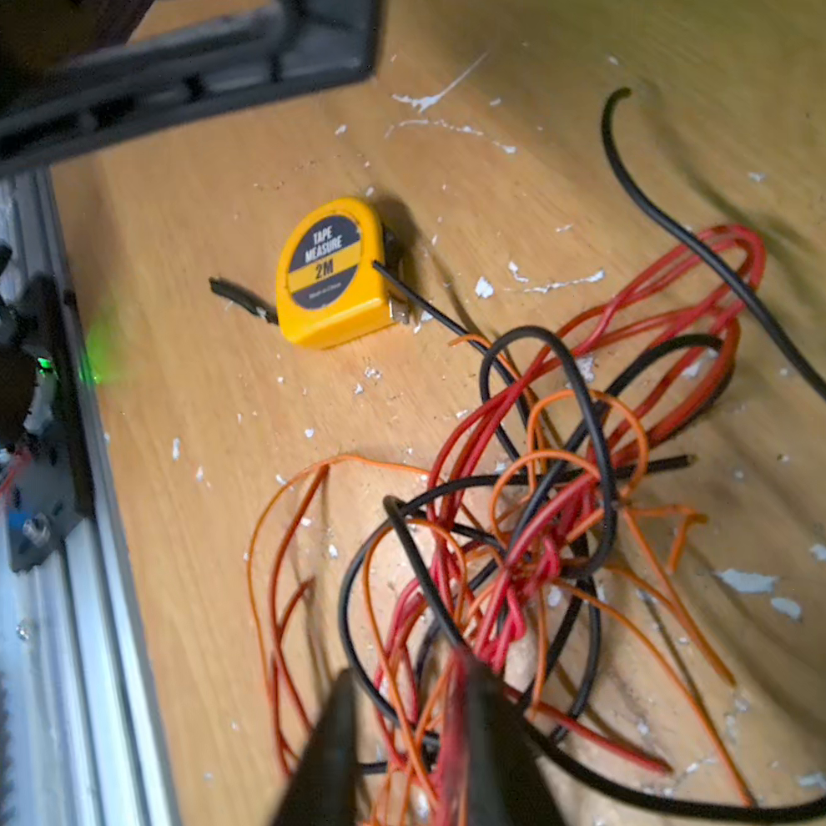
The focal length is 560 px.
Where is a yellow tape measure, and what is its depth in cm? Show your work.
Position in the image: (336, 305)
Opposite edges: (317, 210), (346, 340)
Size in the image = √((346 - 317)² + (340 - 210)²) = 133 px
Physical size ≈ 5.8 cm
Distance from the camera = focal length × physical size / size in the image = 560 × 5.8 / 133 = 24.4 cm
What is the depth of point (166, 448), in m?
0.30
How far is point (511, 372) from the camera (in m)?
0.20
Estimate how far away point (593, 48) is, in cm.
21.9
